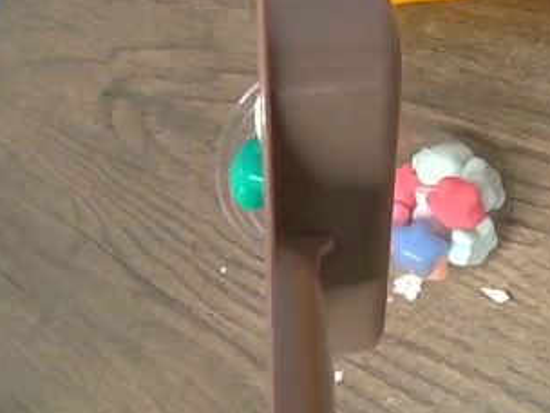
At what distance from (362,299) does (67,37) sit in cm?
49.1

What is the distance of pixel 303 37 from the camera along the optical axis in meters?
0.111

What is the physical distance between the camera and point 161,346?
436mm

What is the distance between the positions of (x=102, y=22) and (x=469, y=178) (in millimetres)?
345

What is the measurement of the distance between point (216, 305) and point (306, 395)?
0.328 m

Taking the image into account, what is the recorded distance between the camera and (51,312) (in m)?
0.517

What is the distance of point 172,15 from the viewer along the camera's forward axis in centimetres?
48.6

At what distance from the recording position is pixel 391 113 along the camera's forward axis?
11.6cm

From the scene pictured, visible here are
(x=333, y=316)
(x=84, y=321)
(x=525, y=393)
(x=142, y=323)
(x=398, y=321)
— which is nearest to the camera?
(x=333, y=316)

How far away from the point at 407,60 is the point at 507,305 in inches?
5.23

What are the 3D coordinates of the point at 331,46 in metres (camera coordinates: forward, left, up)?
(0.111, -0.009, 0.025)

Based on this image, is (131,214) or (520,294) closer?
(520,294)

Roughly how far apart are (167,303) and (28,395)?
0.161 meters

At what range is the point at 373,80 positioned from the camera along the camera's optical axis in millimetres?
112

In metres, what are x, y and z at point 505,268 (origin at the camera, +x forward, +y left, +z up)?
(0.304, -0.101, -0.027)

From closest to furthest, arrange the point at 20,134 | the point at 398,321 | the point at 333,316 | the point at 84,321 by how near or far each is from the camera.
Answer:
the point at 333,316, the point at 398,321, the point at 84,321, the point at 20,134

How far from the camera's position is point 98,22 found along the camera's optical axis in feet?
1.779

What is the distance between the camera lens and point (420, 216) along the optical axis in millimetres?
305

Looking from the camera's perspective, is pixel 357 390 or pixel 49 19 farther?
pixel 49 19

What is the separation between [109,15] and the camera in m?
0.535

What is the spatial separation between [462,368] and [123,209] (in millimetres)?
264

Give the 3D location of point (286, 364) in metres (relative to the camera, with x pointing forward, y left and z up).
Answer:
(0.093, -0.002, -0.021)

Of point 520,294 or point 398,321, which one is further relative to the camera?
point 398,321
